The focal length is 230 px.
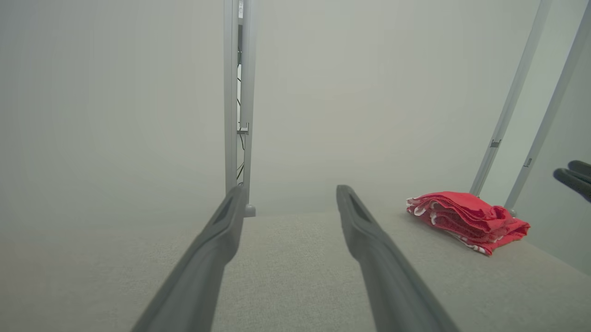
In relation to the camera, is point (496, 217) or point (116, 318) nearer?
point (116, 318)

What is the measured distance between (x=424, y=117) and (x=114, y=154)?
37.12 inches

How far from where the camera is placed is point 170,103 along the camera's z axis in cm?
54.6

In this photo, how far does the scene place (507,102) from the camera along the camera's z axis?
0.85m

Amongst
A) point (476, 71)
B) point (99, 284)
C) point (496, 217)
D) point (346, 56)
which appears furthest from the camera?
point (476, 71)

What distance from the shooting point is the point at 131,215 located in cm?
61.9

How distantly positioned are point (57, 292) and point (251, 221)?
268 millimetres

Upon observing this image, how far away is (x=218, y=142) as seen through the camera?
62.2 cm

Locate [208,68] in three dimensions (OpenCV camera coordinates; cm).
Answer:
(-21.4, -26.8, 54.4)

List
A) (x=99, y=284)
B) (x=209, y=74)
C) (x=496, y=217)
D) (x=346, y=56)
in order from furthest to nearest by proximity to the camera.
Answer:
(x=346, y=56)
(x=209, y=74)
(x=496, y=217)
(x=99, y=284)

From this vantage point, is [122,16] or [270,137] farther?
[270,137]

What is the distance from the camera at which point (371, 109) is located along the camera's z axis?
2.348ft

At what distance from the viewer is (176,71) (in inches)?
20.66

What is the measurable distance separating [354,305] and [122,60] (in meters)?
0.65

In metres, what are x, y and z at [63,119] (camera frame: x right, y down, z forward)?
(-0.528, -0.132, 0.486)

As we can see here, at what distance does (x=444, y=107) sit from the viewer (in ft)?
2.58

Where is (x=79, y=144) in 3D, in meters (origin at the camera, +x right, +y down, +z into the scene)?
(-0.515, -0.079, 0.514)

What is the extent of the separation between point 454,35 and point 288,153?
643 millimetres

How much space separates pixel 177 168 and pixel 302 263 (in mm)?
467

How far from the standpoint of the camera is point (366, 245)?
7.2 centimetres

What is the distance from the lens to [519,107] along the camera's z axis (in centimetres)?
85.8

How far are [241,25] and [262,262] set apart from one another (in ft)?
1.79
